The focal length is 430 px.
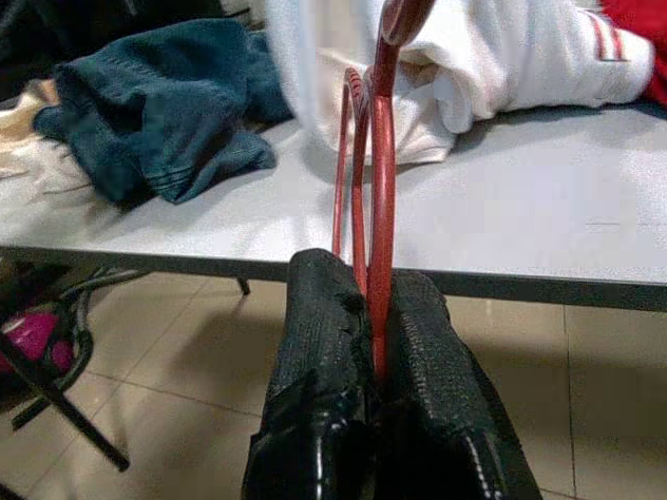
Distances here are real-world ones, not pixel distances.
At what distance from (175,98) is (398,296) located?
11.72 inches

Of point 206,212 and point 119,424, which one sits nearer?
point 206,212

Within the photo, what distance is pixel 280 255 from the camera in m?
0.243

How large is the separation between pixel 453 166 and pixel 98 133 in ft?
0.854

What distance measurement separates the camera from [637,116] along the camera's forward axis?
265mm

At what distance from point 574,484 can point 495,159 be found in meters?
0.729

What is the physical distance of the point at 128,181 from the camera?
33.8cm

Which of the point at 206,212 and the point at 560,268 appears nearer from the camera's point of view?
the point at 560,268

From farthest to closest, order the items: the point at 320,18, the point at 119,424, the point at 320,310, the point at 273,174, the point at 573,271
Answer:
the point at 119,424 → the point at 273,174 → the point at 320,18 → the point at 573,271 → the point at 320,310

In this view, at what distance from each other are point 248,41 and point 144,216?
190 mm

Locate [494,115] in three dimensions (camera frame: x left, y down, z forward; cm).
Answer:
(-11.6, -9.7, 30.9)

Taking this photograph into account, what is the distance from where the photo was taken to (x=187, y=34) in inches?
14.39

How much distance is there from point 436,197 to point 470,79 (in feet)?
0.247

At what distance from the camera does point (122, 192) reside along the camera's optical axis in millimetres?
341

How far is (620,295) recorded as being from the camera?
18.2 cm

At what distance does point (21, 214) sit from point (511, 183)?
40.9 centimetres

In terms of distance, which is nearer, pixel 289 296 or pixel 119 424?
pixel 289 296

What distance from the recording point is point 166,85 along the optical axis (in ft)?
1.041

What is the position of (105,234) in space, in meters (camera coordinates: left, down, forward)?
(0.171, -0.011, 0.316)

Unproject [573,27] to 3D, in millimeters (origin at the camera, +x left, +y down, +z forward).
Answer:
(-144, -133, 256)

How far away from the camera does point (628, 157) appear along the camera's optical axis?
23.8cm

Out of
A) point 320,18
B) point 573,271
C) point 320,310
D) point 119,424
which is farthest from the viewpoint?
point 119,424

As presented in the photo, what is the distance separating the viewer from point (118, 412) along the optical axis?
110.7cm
